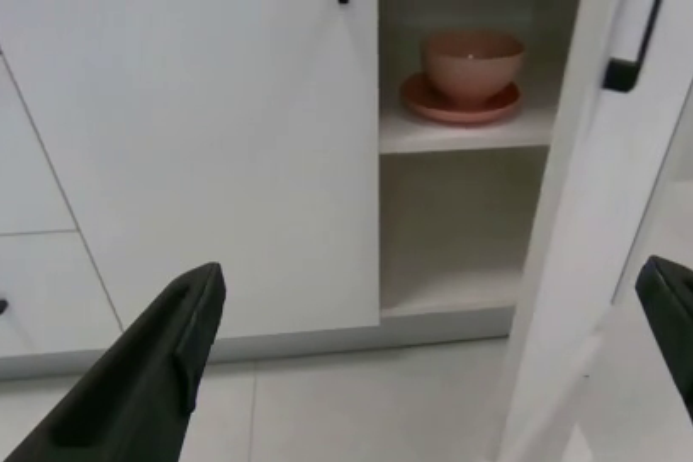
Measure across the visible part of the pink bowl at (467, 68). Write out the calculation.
Actual span ≈ 12.7 cm
Opposite edges: (423, 68), (518, 68)
Span in the image = 518 − 423 = 95 px
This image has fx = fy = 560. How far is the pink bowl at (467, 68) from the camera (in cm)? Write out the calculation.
Distance = focal length × actual span ÷ span in the image = 560 × 12.7 ÷ 95 = 74.9 cm
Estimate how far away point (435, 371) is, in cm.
93.7
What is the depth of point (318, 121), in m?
0.659
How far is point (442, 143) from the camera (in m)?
0.724
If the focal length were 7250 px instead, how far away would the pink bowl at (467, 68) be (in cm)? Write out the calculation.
Distance = focal length × actual span ÷ span in the image = 7250 × 12.7 ÷ 95 = 969.2 cm
